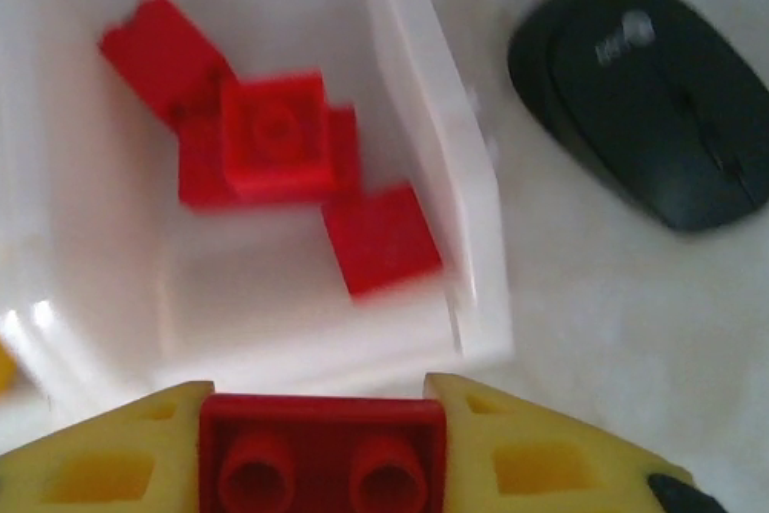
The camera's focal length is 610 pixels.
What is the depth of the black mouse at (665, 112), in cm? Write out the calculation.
Real size ~ 9.4 cm
Edge pixels: (545, 0), (763, 203)
Apparent size = sqrt((763 - 545)**2 + (203 - 0)**2) = 298 px
Distance from the camera = focal length * real size / apparent size = 610 * 9.4 / 298 = 19.2 cm
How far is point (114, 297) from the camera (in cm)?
18.0
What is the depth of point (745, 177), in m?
0.19
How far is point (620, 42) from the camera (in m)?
0.19
